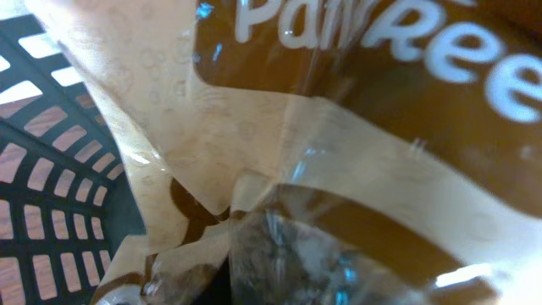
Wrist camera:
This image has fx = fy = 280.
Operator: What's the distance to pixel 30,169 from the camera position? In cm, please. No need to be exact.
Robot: ~17 cm.
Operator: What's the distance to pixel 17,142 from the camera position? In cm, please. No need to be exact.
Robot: ~16 cm.
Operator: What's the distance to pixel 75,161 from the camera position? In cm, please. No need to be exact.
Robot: ~20 cm.
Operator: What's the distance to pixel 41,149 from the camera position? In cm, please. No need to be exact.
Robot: ~17 cm.
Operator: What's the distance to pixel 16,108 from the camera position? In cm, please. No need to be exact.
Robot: ~15 cm.
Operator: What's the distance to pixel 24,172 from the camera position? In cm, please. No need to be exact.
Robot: ~17 cm.
